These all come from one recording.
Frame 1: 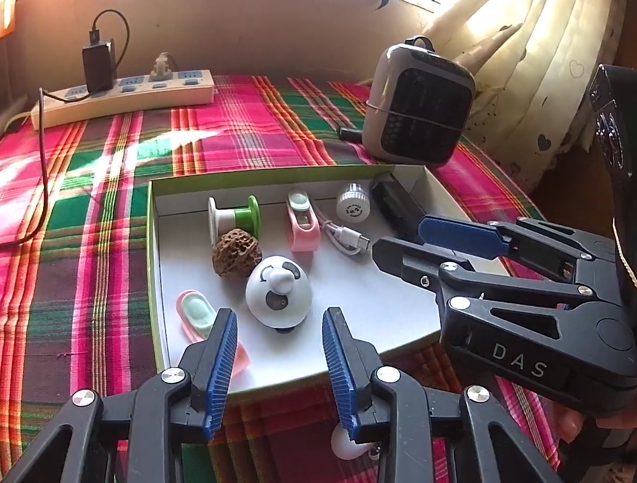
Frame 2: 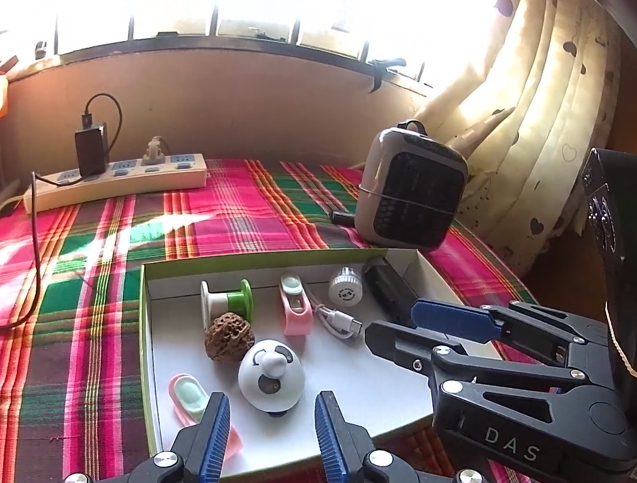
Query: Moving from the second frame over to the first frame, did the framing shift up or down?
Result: Down.
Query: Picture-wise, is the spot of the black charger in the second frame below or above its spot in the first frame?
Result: Below.
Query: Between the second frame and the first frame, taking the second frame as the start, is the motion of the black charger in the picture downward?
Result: No.
